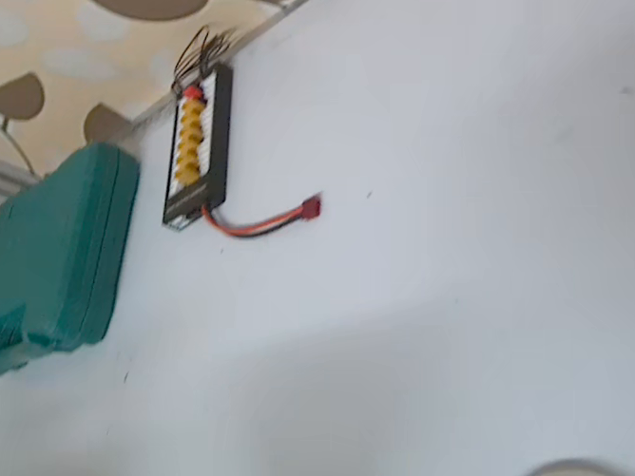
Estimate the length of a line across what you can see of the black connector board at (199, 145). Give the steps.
Physical size ≈ 13.9 cm
Endpoints: (192, 221), (208, 67)
Size in the image = sqrt((208 - 192)^2 + (221 - 67)^2) = 155 px
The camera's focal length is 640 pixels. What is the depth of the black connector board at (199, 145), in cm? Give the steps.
Depth = focal length * physical size / size in the image = 640 * 13.9 / 155 = 57.4 cm
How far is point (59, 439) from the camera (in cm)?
57.4
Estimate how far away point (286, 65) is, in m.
0.53
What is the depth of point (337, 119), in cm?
46.0
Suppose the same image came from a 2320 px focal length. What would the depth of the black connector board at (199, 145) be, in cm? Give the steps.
Depth = focal length * physical size / size in the image = 2320 * 13.9 / 155 = 208.1 cm
